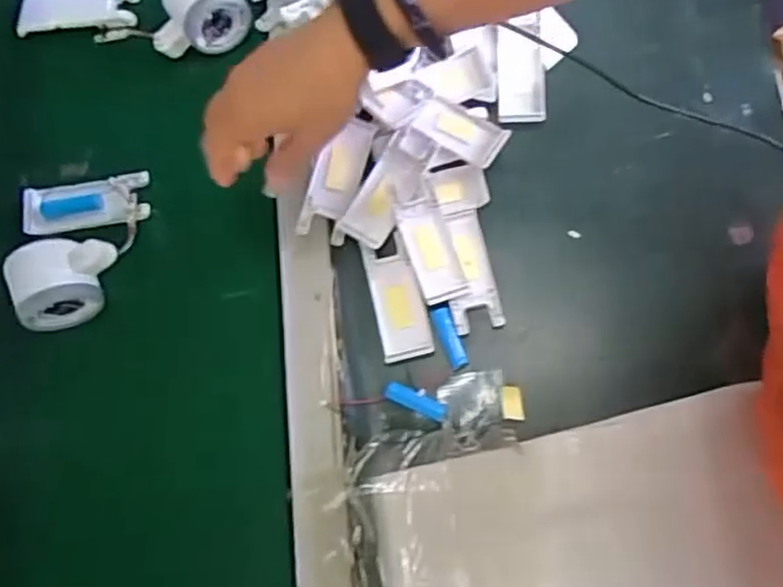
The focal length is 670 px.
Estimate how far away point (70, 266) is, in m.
0.511
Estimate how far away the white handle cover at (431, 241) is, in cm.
54.7
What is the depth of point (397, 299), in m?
0.538
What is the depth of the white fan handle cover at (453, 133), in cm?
56.5
